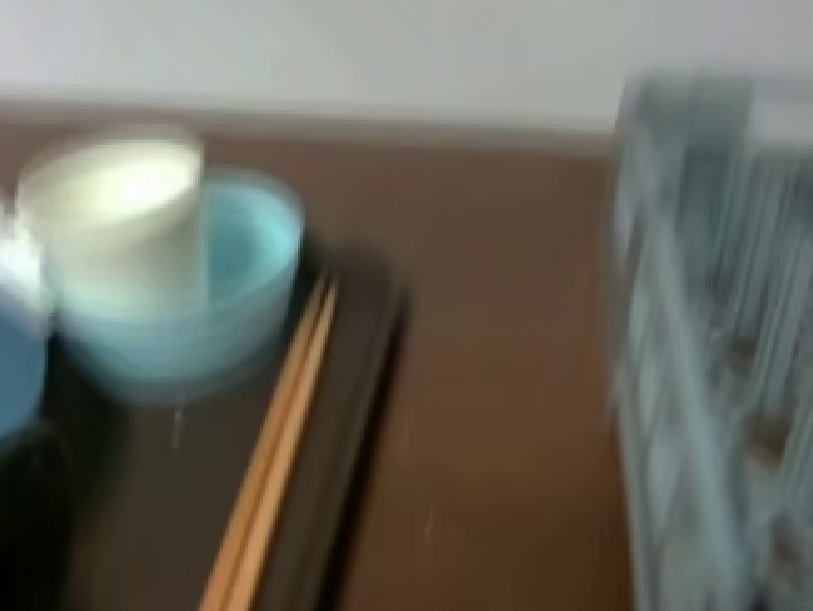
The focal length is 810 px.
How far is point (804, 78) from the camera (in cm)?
58.7
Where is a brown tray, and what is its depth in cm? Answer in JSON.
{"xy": [156, 456], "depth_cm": 33.0}
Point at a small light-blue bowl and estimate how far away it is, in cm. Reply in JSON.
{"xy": [161, 354], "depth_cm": 35.2}
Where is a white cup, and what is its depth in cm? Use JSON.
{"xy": [106, 194], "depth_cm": 36.5}
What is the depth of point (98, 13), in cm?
63.3
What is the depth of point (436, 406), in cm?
36.5
